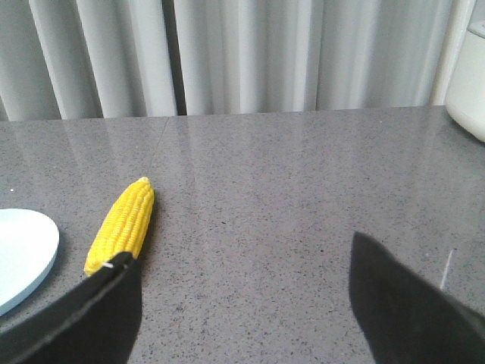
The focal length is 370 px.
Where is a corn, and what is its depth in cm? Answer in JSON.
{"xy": [122, 233], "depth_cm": 39.1}
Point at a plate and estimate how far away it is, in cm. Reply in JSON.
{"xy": [29, 234], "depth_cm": 45.3}
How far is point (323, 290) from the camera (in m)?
0.376
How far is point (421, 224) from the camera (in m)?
0.459
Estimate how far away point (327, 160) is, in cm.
59.8
